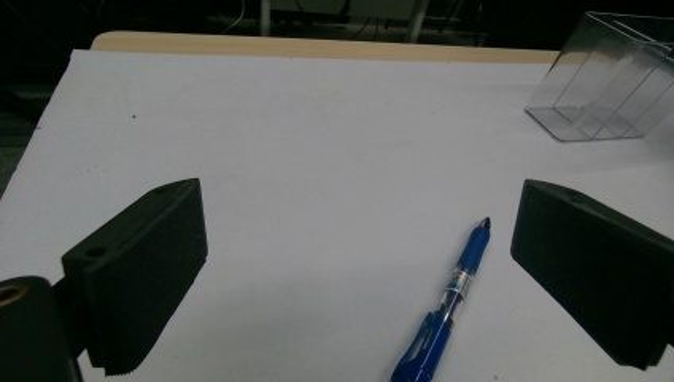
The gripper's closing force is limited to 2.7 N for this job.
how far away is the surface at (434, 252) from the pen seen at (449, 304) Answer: 41 mm
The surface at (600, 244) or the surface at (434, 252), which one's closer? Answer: the surface at (600, 244)
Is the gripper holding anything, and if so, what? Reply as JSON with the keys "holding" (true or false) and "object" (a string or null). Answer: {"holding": false, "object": null}
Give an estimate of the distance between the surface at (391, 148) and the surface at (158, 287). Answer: 237 mm
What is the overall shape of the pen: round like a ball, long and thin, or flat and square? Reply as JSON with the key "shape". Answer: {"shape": "long and thin"}
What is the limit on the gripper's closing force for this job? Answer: The gripper's closing force is limited to 2.7 N.
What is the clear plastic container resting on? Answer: The clear plastic container is resting on the white tabletop.
